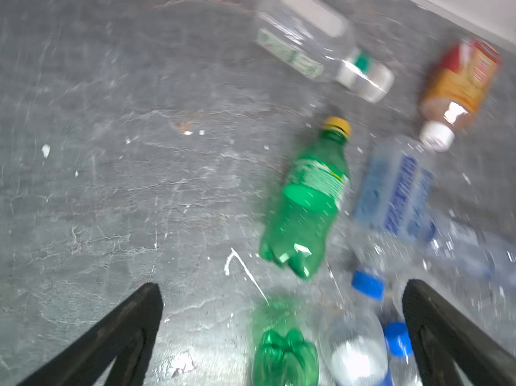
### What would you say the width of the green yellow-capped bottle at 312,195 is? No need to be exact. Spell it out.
Five centimetres.

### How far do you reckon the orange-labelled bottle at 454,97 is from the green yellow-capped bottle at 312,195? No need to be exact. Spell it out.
Twenty-one centimetres.

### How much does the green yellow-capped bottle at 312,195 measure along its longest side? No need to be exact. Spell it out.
Sixteen centimetres.

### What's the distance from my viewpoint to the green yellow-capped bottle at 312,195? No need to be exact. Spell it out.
Twenty-three centimetres.

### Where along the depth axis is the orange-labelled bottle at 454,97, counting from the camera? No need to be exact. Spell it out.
Twenty-nine centimetres.

